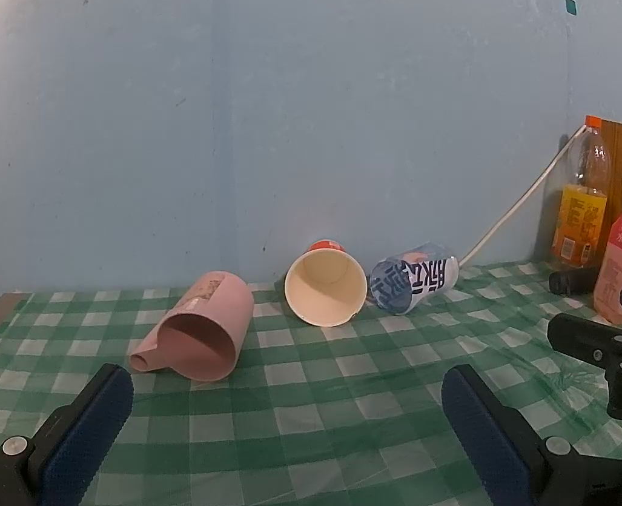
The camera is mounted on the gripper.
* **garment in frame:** No.
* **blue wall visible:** Yes.
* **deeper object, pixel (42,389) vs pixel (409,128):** Pixel (409,128).
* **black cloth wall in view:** No.
